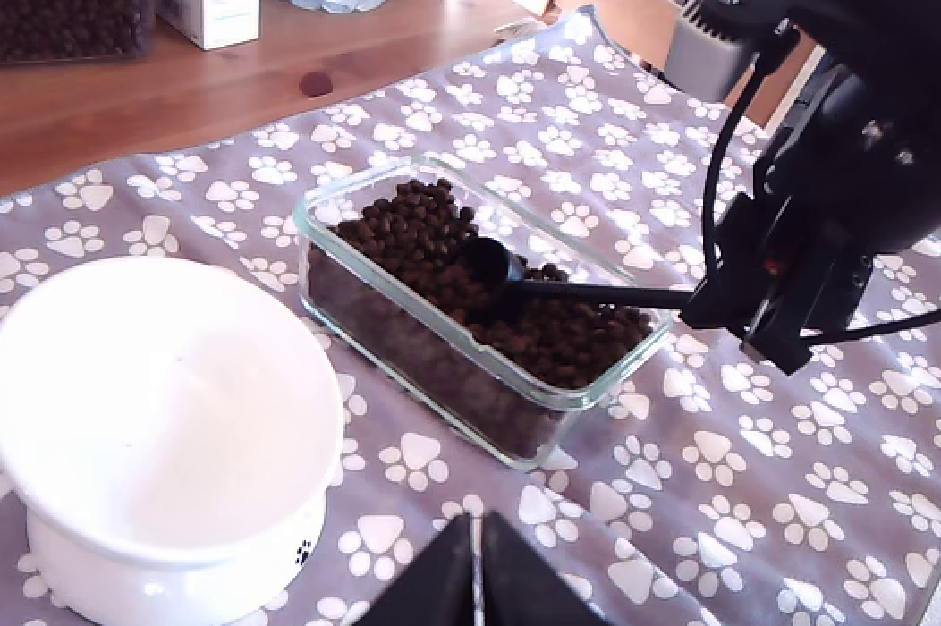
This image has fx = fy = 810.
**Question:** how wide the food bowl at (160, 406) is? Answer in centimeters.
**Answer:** ~12.5 cm

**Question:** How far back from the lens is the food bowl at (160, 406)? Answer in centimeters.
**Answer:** ~33.5 cm

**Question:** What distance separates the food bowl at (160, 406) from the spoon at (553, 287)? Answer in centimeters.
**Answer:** ~20.5 cm

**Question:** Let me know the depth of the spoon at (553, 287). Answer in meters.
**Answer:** ~0.426 m

